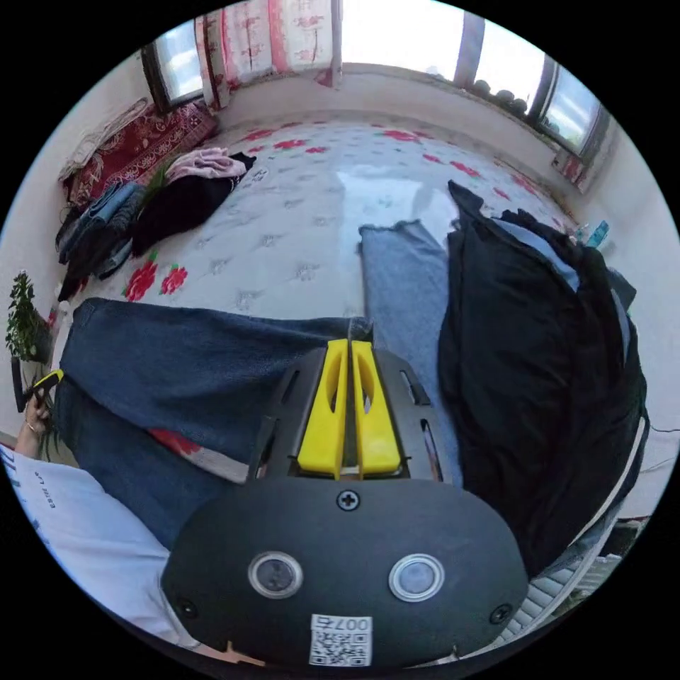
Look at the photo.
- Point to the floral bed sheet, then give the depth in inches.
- (312, 211), 17.6 inches
